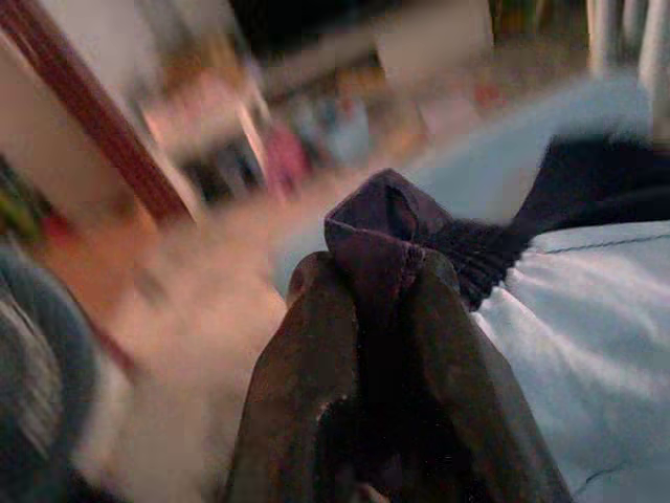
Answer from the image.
the surface at (x=40, y=393)–the surface at (x=197, y=478) distance (meters) = 0.72
the surface at (x=197, y=478) camera distance (meters) = 0.94
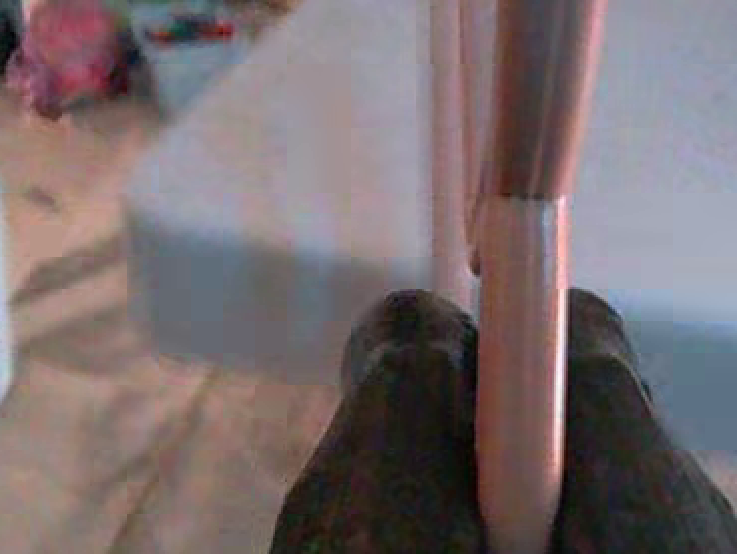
the surface at (x=551, y=516)–the surface at (x=348, y=290) distance (meters) = 0.13
the surface at (x=346, y=195) camera distance (meters) = 0.21
